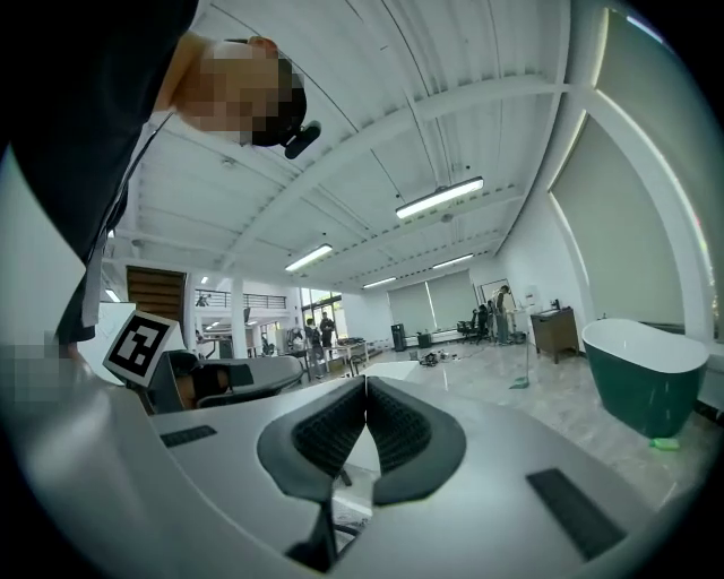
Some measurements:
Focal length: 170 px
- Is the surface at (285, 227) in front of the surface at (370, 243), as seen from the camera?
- Yes.
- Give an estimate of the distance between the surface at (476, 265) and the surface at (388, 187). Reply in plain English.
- The Euclidean distance from the surface at (476, 265) to the surface at (388, 187) measures 4.0m.
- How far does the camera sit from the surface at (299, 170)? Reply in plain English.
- Measured from the camera, the surface at (299, 170) is 1.6m away.
